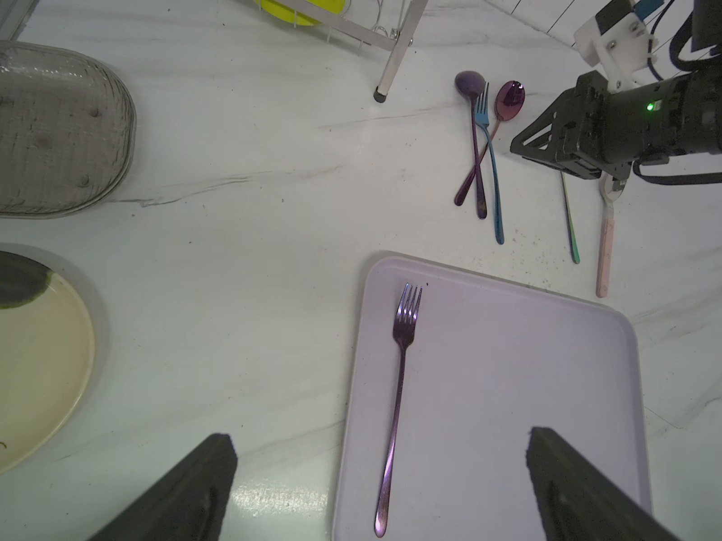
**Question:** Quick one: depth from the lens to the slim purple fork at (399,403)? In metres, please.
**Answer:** It's 0.297 m away.

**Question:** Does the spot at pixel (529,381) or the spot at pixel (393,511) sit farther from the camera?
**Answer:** The farther one is the spot at pixel (529,381).

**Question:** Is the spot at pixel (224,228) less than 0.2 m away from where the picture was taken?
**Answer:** nope

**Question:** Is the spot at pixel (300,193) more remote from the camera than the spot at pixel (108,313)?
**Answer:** yep

